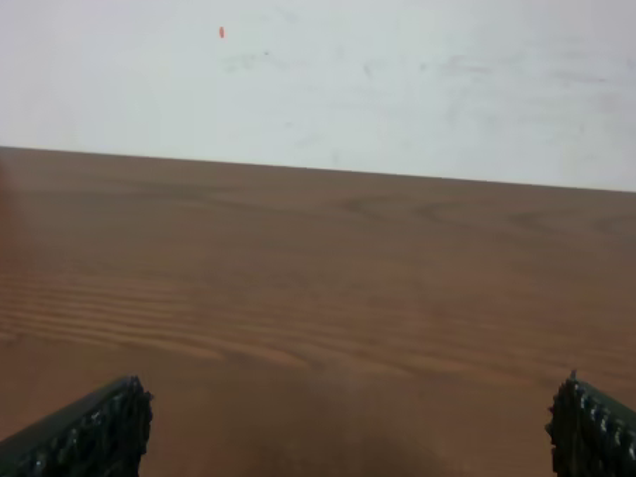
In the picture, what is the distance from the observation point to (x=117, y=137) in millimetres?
647

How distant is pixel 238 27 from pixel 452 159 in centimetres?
31.1

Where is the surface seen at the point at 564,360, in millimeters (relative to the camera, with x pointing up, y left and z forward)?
(-91, -183, 323)

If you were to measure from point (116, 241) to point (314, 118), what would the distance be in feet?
0.915

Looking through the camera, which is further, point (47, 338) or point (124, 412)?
point (47, 338)

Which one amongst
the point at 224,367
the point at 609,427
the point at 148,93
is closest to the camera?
the point at 609,427

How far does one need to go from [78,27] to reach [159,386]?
0.484m

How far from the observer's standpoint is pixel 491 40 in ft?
1.682

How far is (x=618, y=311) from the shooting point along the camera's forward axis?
1.208ft

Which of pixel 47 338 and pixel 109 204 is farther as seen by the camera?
pixel 109 204

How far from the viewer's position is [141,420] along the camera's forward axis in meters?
0.096

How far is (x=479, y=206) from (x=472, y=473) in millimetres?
346

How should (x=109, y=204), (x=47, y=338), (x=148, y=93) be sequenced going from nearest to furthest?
1. (x=47, y=338)
2. (x=109, y=204)
3. (x=148, y=93)

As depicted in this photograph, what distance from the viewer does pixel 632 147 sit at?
0.548 metres

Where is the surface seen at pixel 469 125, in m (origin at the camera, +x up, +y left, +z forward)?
(0.143, -0.193, 0.567)

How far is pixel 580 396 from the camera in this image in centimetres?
8.2

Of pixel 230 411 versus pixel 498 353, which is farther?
pixel 498 353

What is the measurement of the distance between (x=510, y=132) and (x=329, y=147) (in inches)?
9.15

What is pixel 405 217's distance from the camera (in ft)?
1.670

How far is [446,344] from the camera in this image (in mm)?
341

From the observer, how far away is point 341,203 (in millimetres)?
539

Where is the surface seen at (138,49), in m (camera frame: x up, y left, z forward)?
(0.233, 0.220, 0.582)

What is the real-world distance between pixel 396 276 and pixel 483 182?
25.9cm
